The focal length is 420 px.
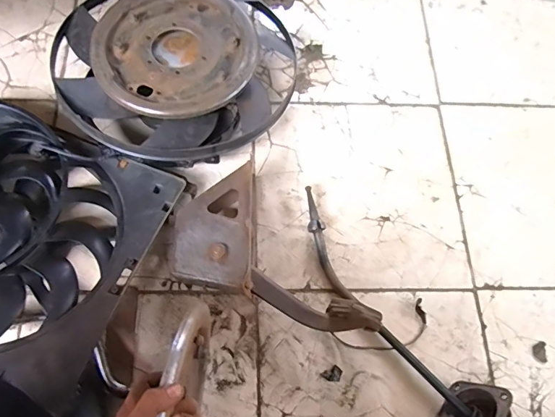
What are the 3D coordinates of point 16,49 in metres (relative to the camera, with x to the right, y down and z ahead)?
(-0.539, -0.327, 0.839)

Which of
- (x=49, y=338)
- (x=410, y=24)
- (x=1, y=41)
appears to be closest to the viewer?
(x=49, y=338)

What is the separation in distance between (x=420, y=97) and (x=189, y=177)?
0.513 m

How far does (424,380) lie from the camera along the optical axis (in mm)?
706

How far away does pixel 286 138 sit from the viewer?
854mm

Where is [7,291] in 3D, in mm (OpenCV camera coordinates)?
(-412, 126, 603)

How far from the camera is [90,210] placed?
30.19 inches

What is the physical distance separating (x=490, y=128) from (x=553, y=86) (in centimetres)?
20.0

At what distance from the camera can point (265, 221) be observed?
783 millimetres

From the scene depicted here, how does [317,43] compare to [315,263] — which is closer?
[315,263]

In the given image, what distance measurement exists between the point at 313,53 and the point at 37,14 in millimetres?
588

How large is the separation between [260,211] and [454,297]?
384 mm

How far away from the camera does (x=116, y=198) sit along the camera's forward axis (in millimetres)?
722

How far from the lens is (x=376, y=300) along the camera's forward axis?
751mm

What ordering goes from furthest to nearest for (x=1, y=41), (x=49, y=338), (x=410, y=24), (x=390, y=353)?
(x=410, y=24)
(x=1, y=41)
(x=390, y=353)
(x=49, y=338)

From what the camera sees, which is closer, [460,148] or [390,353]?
[390,353]

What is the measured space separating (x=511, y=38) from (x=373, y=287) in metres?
0.657

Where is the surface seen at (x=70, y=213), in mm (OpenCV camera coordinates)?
(-380, 9, 738)

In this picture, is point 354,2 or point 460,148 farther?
point 354,2

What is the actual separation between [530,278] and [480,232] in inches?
4.65

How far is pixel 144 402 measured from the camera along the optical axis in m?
0.360

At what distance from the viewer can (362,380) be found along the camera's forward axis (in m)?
0.695

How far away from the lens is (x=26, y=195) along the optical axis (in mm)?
697
